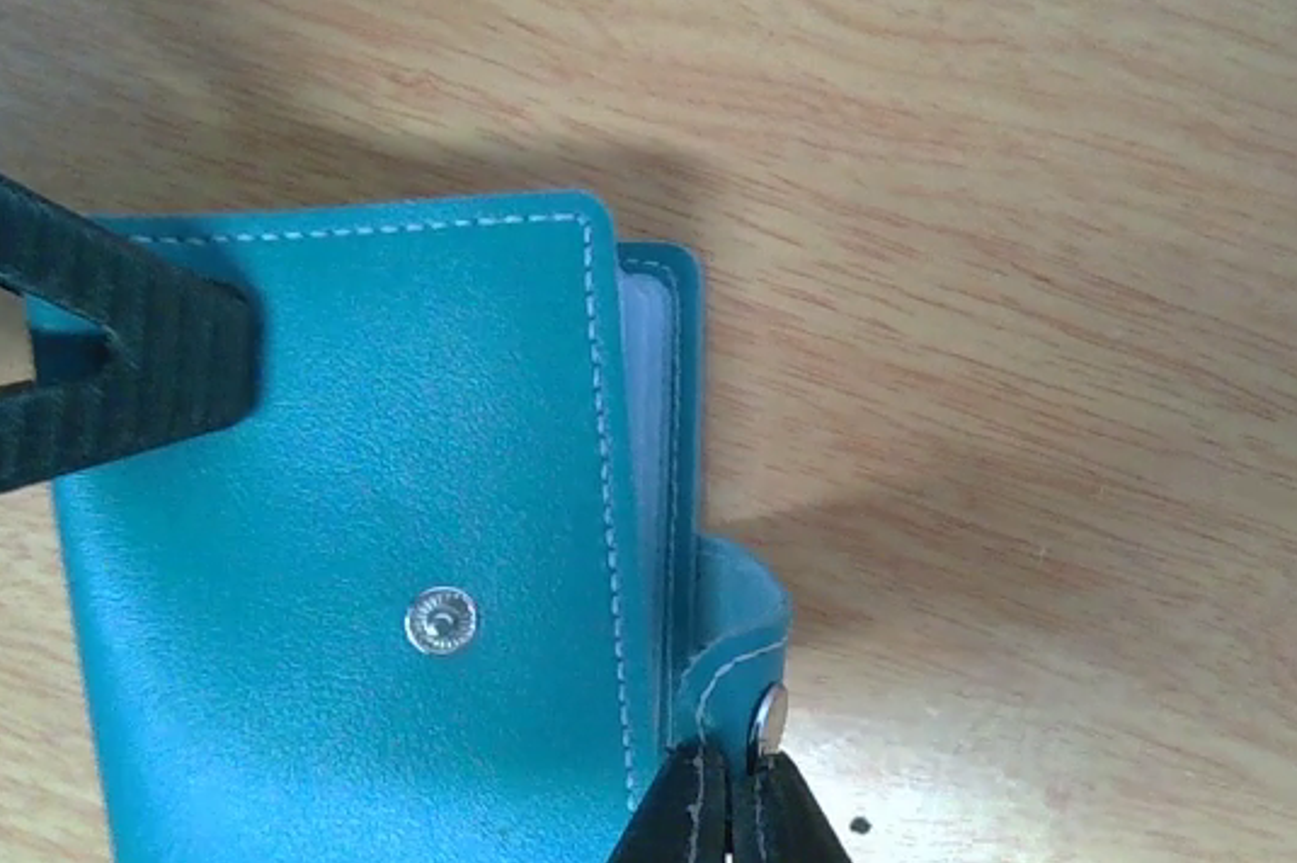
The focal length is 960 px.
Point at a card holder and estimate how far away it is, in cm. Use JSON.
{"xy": [367, 815], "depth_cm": 11.7}
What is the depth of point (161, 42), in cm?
14.2
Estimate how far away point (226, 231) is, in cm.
11.2
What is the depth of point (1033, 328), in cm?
13.1
